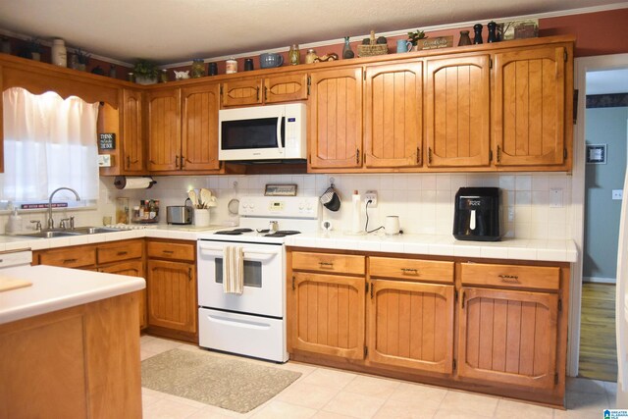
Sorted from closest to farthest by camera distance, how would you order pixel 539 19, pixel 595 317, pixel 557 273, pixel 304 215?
1. pixel 557 273
2. pixel 539 19
3. pixel 304 215
4. pixel 595 317

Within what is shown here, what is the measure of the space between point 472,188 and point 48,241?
114 inches

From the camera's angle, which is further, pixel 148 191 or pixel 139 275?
pixel 148 191

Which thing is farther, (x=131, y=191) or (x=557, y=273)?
(x=131, y=191)

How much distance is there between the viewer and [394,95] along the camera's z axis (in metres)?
3.21

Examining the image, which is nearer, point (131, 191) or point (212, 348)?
point (212, 348)

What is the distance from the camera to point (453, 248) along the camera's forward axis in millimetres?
2832

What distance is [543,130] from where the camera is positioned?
286cm

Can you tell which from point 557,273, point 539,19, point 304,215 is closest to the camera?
point 557,273

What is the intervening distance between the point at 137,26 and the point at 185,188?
1.54 metres

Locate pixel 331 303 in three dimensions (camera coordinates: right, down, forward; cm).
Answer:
(12, 64, 322)

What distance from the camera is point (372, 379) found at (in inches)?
123

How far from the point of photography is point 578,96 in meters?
3.07

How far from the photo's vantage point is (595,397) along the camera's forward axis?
283cm

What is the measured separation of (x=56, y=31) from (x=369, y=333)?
3182 mm

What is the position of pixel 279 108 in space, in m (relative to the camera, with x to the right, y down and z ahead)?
(-0.26, -0.76, 3.54)

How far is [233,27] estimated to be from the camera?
3477 millimetres

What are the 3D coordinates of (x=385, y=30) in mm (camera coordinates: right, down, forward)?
(531, -1332, 3512)

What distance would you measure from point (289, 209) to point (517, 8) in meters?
2.13

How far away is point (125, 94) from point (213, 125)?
2.97ft

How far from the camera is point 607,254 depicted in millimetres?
5965

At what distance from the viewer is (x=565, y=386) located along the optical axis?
9.77ft

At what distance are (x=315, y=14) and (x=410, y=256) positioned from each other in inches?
68.6
